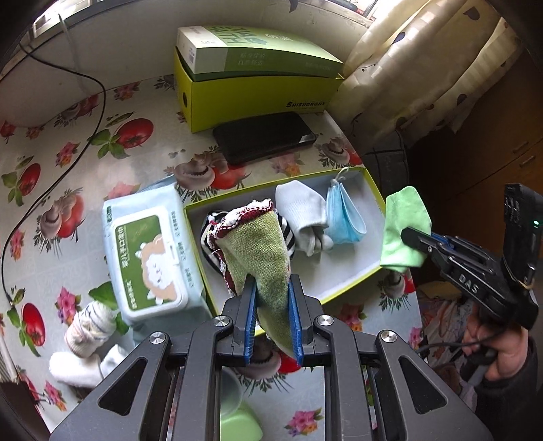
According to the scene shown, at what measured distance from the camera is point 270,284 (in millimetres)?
104

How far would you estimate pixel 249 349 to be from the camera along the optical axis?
0.071 meters

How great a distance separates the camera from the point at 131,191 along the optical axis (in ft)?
0.761

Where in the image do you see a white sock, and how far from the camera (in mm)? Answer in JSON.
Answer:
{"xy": [302, 210], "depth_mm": 224}

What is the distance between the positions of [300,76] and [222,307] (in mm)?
343

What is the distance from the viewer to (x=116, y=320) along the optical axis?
0.590 feet

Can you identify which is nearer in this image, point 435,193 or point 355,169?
point 355,169

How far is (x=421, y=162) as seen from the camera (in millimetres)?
679

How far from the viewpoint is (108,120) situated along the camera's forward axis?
0.819ft

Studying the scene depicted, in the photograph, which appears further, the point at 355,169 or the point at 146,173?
the point at 355,169

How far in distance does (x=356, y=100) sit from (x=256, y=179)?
282 millimetres

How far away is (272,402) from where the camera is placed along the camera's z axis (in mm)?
198

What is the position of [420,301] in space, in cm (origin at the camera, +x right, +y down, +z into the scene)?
(69.0, 33.7, 73.4)

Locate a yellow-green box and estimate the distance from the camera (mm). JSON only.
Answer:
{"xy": [258, 78], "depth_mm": 235}

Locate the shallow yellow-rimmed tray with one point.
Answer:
[350, 282]

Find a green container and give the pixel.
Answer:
(241,424)

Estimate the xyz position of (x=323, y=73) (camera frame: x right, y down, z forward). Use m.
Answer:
(0.088, -0.255, 0.267)

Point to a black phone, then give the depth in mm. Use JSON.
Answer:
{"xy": [265, 136], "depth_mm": 306}

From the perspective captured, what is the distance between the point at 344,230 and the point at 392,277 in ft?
0.453

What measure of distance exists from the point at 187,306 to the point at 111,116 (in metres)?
0.354

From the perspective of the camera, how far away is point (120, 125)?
254 mm

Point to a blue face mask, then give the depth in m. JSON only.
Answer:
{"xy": [343, 214], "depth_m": 0.269}

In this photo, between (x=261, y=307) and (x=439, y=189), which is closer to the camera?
(x=261, y=307)
